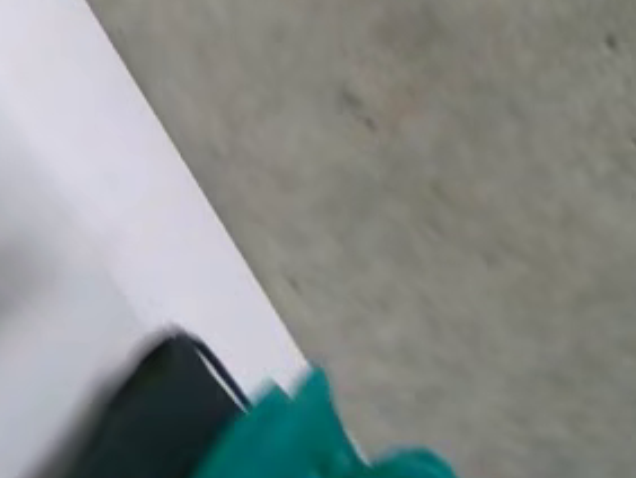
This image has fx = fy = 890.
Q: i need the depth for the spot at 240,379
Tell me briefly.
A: About 18.0 in from the camera.
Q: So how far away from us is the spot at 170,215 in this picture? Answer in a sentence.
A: The depth is 19.0 in.
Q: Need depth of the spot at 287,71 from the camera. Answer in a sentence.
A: It's 20.8 in away.
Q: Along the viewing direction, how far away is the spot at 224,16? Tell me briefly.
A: Maybe 20.5 in.
